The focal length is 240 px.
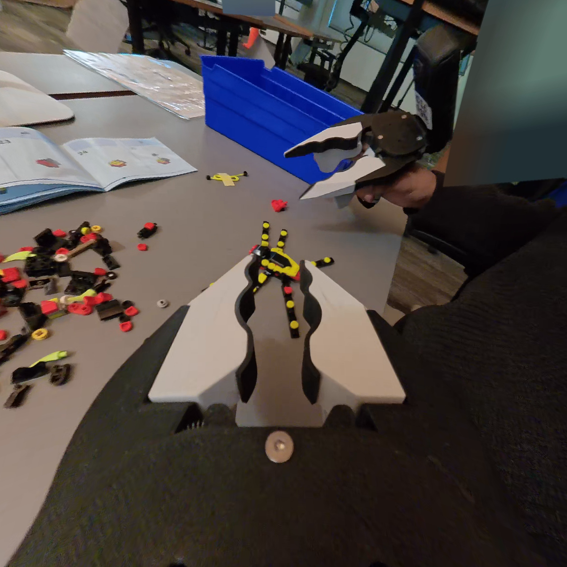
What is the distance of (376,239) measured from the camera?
404mm

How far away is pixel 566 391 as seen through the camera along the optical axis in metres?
0.14

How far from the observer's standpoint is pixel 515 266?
0.722ft

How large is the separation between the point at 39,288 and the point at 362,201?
1.318 ft

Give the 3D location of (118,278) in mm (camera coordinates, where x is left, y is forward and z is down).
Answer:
(153, 221, -5)

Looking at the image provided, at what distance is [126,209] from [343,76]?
623.9cm

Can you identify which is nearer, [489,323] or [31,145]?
[489,323]

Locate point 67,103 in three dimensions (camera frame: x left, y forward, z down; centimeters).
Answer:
(33.9, 37.4, -28.2)

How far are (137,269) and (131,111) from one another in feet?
1.21

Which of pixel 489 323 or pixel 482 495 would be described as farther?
pixel 489 323

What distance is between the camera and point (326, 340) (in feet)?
0.26

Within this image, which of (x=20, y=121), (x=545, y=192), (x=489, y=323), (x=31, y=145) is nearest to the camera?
(x=489, y=323)

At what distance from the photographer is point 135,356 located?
7.5 cm

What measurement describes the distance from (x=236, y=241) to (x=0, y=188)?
216 millimetres

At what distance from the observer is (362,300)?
0.989 feet

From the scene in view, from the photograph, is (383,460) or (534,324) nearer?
(383,460)

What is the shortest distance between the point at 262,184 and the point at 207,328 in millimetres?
367

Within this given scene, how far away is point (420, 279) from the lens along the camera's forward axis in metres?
1.66

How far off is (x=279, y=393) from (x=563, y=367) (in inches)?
7.40

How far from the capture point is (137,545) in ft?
0.12

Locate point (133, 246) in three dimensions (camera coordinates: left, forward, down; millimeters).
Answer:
(156, 248, -39)

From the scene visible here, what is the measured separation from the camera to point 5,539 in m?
0.12

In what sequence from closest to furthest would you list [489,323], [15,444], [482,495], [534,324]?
[482,495] < [15,444] < [534,324] < [489,323]
